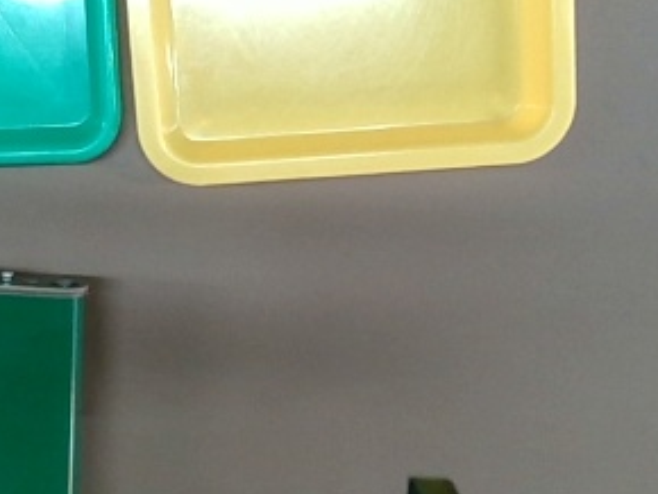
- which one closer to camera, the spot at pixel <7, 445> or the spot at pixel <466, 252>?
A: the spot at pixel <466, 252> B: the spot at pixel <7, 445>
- B
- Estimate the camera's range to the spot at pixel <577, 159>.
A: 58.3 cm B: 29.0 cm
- A
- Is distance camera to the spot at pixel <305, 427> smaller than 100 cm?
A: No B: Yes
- B
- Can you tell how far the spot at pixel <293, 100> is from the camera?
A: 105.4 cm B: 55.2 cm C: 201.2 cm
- B
